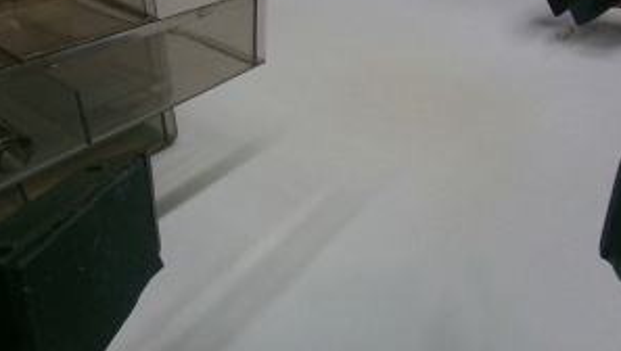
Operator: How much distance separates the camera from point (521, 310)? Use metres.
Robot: 0.179 m.
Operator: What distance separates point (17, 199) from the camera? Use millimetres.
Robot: 196 mm.
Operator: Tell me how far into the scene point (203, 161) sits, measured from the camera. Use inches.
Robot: 9.8 in.
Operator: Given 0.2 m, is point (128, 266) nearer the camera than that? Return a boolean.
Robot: True
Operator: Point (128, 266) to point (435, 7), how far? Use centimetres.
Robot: 47.9 cm.
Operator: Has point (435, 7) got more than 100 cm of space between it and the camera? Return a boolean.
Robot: False
